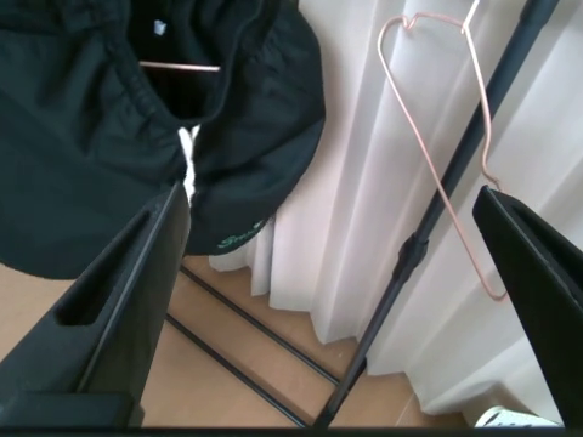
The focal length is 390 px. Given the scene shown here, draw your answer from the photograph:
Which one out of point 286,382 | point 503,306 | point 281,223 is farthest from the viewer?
point 286,382

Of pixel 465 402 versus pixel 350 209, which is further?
pixel 465 402

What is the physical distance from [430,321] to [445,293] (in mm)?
145

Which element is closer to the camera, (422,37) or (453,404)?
(422,37)

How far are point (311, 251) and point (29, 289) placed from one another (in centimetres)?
97.4

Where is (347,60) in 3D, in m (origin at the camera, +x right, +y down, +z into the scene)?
(0.095, -0.266, 0.652)

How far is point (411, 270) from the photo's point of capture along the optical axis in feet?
1.832

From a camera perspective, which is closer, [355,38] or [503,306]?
[355,38]

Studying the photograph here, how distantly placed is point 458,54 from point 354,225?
0.402 metres

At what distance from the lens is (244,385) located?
118.5 cm

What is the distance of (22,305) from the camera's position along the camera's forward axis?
4.195ft

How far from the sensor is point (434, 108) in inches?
24.19

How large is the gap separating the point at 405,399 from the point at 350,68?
3.328 ft

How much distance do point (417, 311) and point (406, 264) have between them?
0.394 metres

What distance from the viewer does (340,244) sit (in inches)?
36.21

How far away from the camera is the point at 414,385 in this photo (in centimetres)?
119.5

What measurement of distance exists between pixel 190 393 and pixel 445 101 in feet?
3.426

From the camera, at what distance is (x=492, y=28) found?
18.97 inches

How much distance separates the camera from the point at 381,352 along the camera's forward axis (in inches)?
42.87

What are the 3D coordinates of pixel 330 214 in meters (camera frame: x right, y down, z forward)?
(0.098, -0.010, 0.958)

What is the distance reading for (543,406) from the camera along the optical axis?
84.9cm

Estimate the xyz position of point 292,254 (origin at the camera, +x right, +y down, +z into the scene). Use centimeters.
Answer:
(0.3, 10.0, 108.9)

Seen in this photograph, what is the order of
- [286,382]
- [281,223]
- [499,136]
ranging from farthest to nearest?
1. [286,382]
2. [281,223]
3. [499,136]
